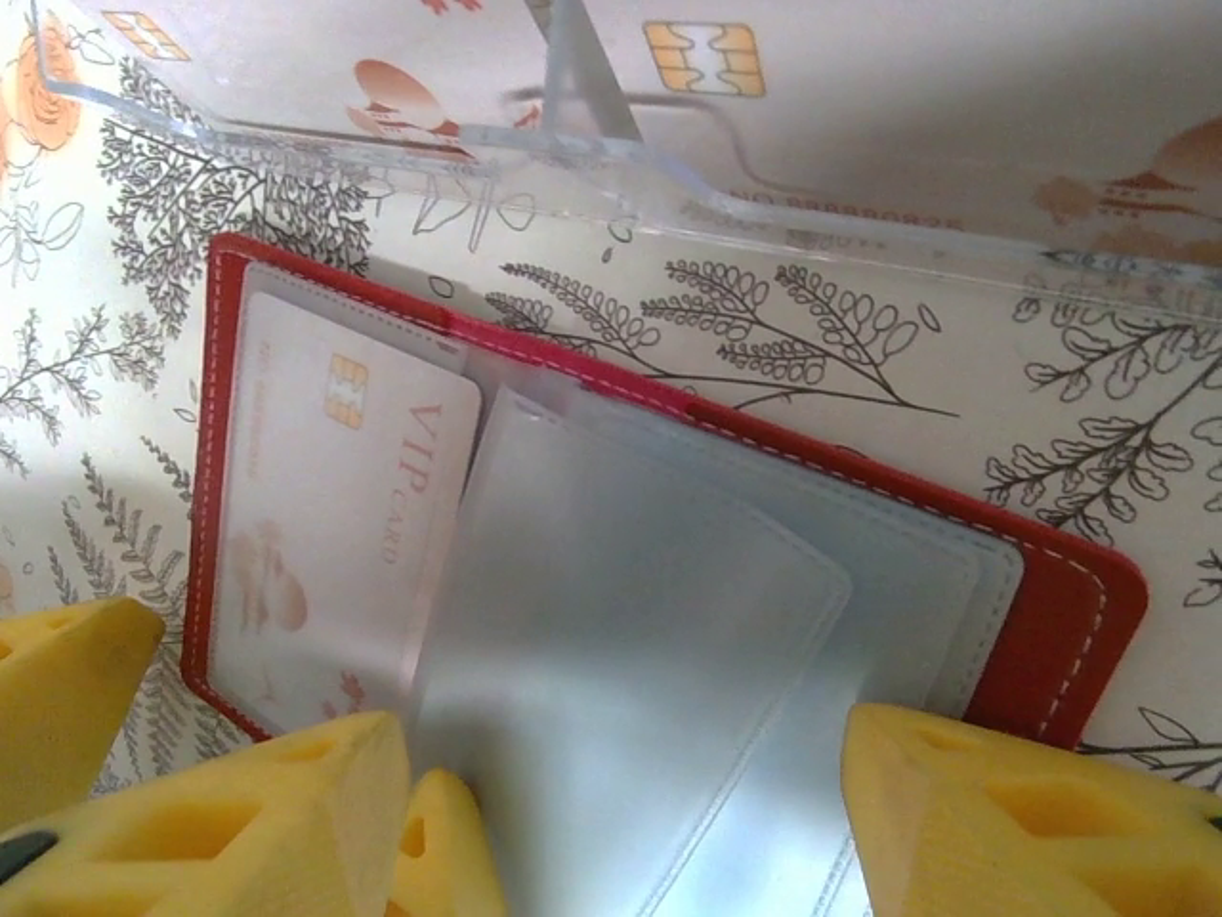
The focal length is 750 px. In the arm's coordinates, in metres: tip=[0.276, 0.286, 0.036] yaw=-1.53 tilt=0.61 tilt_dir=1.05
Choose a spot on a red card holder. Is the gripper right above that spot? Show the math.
Red card holder: pixel (1079, 600)
Going straight down, the gripper lands at: (678, 695)
Gap right in the picture: about 0.048 m
Gap up in the picture: about 0.019 m
Picture right, in the arm's axes = (cos(yaw), sin(yaw)) = (cos(-1.53), sin(-1.53)) = (0.041, -0.999)
Picture up, in the arm's axes = (-sin(yaw), cos(yaw)) = (0.999, 0.041)
Move = gap right * picture right + gap up * picture up = 0.048 * (0.041, -0.999) + 0.019 * (0.999, 0.041) = (0.021, -0.047) m
Goal = tip + move = (0.276, 0.286) + (0.021, -0.047) = (0.297, 0.239) m
Distance to move = sqrt(0.021^2 + (-0.047)^2) = 0.051 m
Lined up (within 0.02 m)? 0.051 >= 0.02, so no
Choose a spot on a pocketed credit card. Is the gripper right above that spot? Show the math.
Pocketed credit card: pixel (350, 430)
Going straight down, the gripper lands at: (678, 695)
Gap right in the picture: about -0.063 m
Gap up in the picture: about 0.036 m
Picture right, in the arm's axes = (cos(yaw), sin(yaw)) = (cos(-1.53), sin(-1.53)) = (0.041, -0.999)
Picture up, in the arm's axes = (-sin(yaw), cos(yaw)) = (0.999, 0.041)
Move = gap right * picture right + gap up * picture up = -0.063 * (0.041, -0.999) + 0.036 * (0.999, 0.041) = (0.033, 0.064) m
Goal = tip + move = (0.276, 0.286) + (0.033, 0.064) = (0.309, 0.350) m
Distance to move = sqrt(0.033^2 + 0.064^2) = 0.072 m
Lined up (within 0.02 m)? 0.072 >= 0.02, so no
